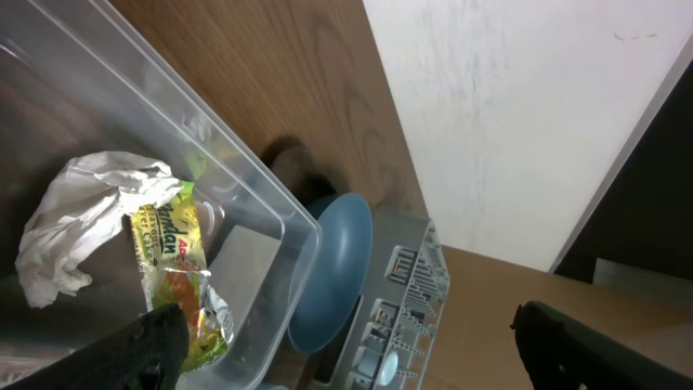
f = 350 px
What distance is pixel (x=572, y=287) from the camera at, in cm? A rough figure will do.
106 centimetres
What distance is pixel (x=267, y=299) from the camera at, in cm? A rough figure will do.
28 centimetres
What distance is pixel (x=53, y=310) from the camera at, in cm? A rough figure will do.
21 centimetres
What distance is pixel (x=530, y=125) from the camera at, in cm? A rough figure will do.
55 centimetres
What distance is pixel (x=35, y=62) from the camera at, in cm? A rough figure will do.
18 centimetres
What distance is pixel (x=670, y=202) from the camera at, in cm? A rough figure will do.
67 centimetres
